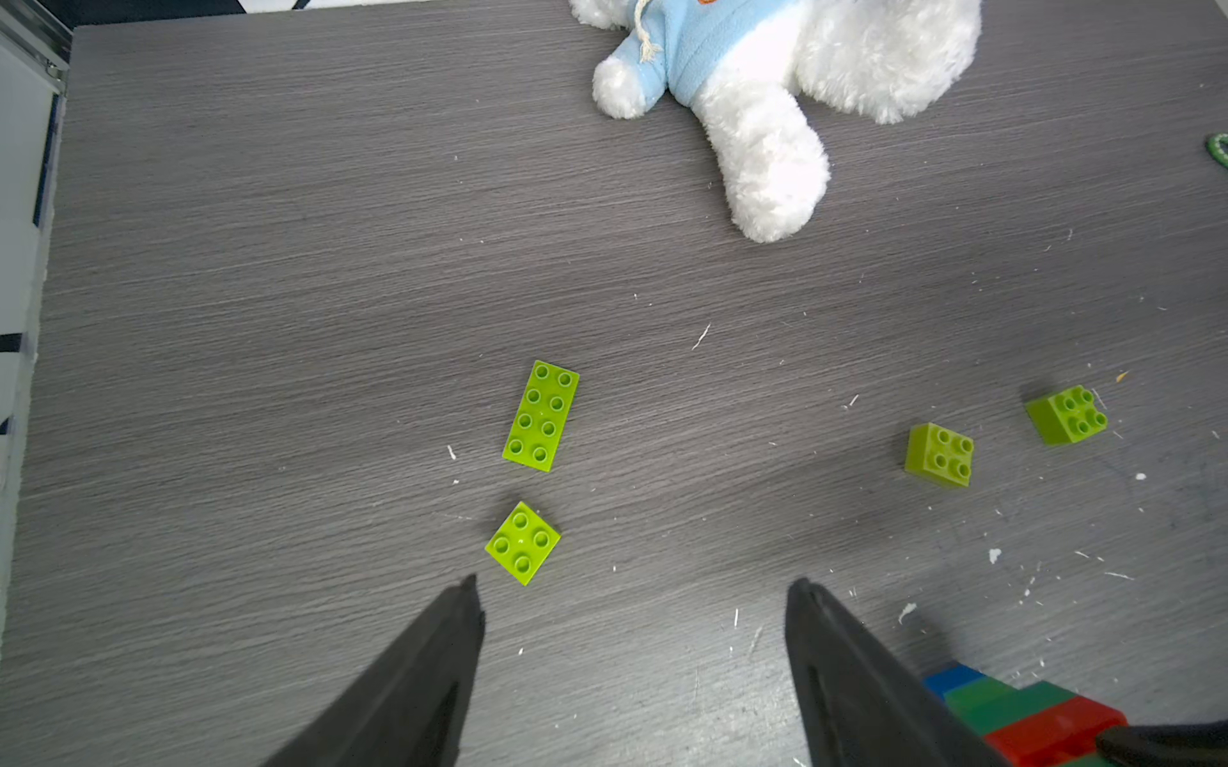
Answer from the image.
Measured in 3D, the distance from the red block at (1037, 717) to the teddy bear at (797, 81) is 15.1 inches.
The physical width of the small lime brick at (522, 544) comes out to 1.2 inches.
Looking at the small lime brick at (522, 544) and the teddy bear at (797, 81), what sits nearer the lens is the small lime brick.
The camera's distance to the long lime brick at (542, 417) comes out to 11.0 inches.
